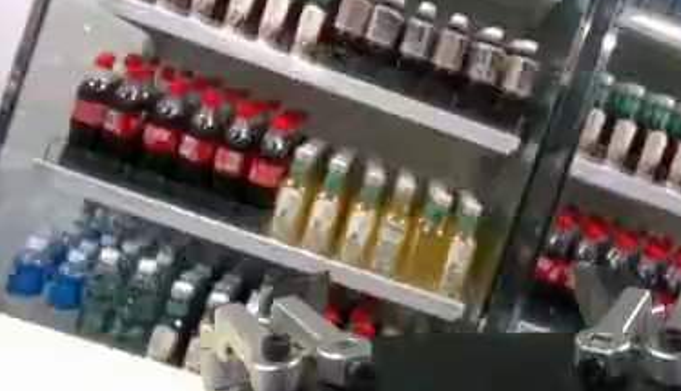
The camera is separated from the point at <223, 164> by 48.7 inches.
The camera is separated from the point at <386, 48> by 47.8 inches.
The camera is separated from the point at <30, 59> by 45.3 inches.
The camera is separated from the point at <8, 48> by 72.4 inches.
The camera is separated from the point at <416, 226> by 48.7 inches.
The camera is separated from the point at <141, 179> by 50.3 inches.
